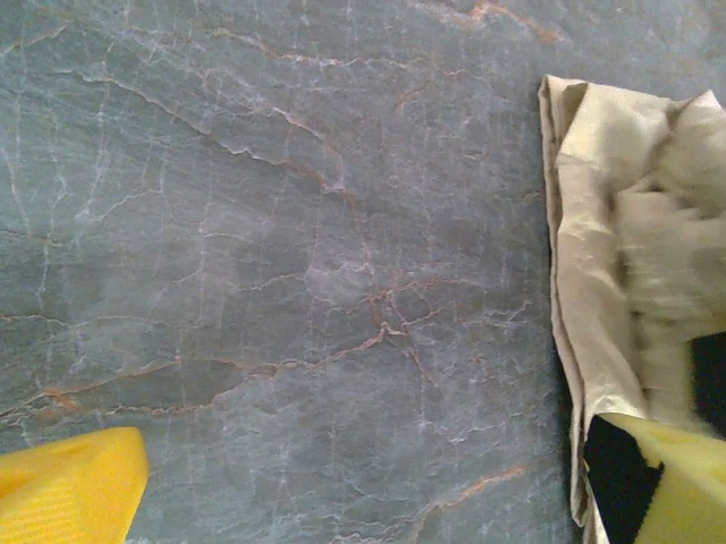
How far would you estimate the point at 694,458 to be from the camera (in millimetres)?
69

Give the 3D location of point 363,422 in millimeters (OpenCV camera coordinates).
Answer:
(3, 65, 195)

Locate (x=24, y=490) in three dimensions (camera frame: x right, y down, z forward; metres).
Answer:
(-0.050, 0.032, 0.066)

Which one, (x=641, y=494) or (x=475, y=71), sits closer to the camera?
(x=641, y=494)

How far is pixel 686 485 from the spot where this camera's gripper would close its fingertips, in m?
0.055

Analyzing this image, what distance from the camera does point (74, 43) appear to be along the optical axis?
0.445 feet

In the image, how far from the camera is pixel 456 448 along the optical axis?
22.7 centimetres

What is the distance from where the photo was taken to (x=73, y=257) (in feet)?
0.442

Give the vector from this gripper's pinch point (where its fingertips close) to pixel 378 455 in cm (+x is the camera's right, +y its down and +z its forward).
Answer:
(0.8, 4.7, 10.6)

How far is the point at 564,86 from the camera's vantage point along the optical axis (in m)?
0.275

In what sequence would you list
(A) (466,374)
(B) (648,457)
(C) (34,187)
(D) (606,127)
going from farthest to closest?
1. (D) (606,127)
2. (A) (466,374)
3. (C) (34,187)
4. (B) (648,457)

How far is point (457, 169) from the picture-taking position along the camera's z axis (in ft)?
0.758

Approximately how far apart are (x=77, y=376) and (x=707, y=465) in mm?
154

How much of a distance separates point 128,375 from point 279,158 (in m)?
0.095

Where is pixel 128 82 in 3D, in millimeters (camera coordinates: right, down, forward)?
(-75, -62, 144)

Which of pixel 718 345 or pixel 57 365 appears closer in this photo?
pixel 57 365

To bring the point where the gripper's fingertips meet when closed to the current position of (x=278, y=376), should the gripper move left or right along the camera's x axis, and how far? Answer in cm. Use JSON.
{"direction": "left", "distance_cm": 3.2}

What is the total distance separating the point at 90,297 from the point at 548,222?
24.8 centimetres

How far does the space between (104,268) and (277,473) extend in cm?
9.8

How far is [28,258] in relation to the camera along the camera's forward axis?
129mm

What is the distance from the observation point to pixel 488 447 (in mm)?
242

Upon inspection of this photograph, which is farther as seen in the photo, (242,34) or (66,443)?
(242,34)

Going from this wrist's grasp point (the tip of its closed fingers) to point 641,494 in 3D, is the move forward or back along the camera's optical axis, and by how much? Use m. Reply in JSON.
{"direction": "back", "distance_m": 0.017}

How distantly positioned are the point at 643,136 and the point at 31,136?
0.322m

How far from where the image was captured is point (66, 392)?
5.25 inches

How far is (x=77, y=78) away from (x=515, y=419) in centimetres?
25.8

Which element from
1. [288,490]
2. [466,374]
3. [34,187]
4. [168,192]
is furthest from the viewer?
[466,374]
